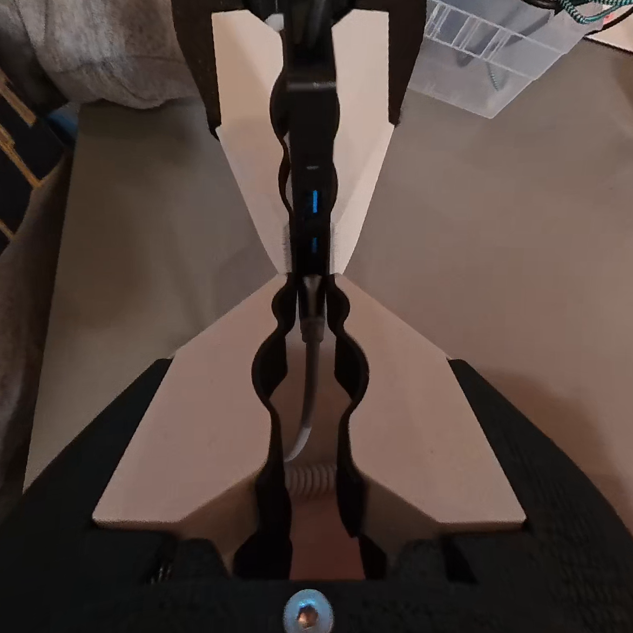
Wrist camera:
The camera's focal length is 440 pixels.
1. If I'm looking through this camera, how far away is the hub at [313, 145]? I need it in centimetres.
About 9.8 cm.
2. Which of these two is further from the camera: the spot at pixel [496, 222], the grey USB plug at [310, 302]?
The spot at pixel [496, 222].
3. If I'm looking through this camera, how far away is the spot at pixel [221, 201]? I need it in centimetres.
About 29.5 cm.
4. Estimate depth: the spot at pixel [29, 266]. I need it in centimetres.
About 26.0 cm.
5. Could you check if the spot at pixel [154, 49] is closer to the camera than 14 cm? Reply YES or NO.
NO.
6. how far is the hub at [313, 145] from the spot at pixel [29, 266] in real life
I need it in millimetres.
About 236 mm.
